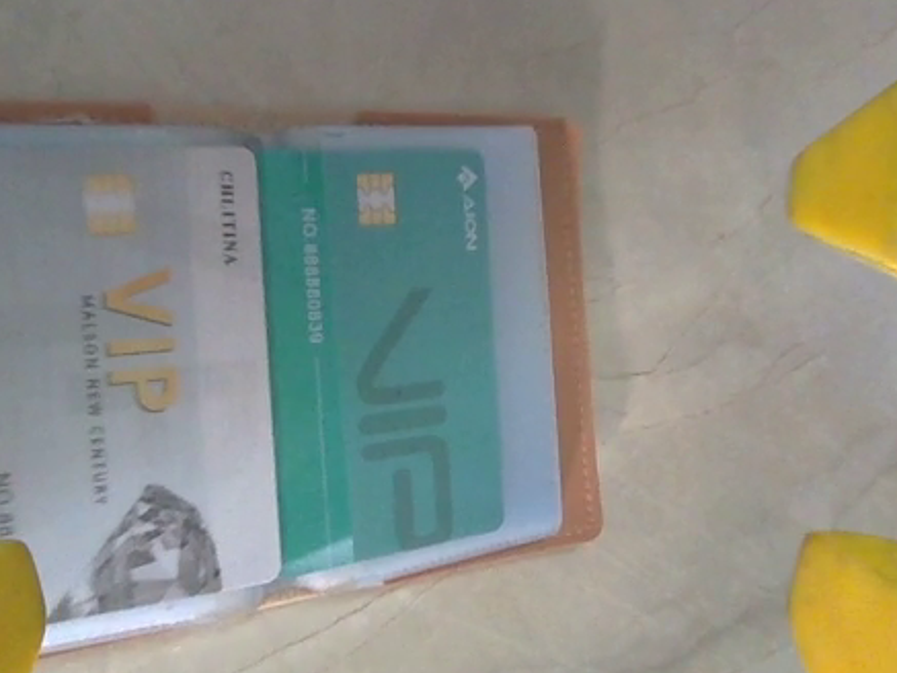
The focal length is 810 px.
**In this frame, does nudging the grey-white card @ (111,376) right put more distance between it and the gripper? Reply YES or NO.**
NO

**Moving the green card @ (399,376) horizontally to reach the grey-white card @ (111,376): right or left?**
left

